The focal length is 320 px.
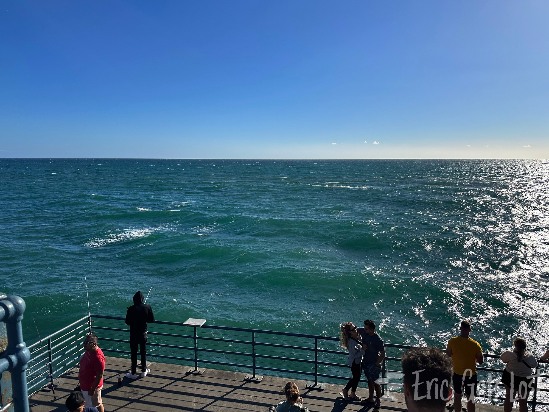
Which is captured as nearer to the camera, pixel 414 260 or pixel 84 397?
pixel 84 397

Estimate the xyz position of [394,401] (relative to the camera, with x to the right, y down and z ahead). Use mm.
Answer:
(2335, 3789, 6199)

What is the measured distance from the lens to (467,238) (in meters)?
29.9

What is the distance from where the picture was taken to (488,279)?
67.8 ft

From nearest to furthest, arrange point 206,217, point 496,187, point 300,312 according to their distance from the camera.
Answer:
point 300,312 < point 206,217 < point 496,187

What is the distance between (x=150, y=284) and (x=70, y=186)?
67019 millimetres

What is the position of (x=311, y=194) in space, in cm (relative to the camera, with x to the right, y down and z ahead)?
(737, -235, 6281)

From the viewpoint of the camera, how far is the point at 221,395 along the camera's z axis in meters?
6.29

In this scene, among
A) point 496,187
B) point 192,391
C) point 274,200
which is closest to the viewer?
point 192,391

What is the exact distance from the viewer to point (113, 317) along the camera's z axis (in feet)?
23.8

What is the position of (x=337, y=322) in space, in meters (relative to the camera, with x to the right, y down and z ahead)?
(3.10, 5.71, 15.66)

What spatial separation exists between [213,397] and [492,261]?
82.7 feet

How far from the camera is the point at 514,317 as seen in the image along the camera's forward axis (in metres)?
16.0

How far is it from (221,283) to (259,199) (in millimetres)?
35703

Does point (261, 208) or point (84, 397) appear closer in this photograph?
point (84, 397)

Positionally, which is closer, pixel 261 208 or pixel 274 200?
pixel 261 208

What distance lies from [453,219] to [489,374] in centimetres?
3132

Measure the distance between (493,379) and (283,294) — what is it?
10.4 metres

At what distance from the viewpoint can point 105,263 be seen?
23312 mm

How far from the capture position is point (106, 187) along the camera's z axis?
72.9 metres

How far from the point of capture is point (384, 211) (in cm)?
4409

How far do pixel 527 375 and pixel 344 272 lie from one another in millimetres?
16286

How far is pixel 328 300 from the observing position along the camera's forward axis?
18016mm
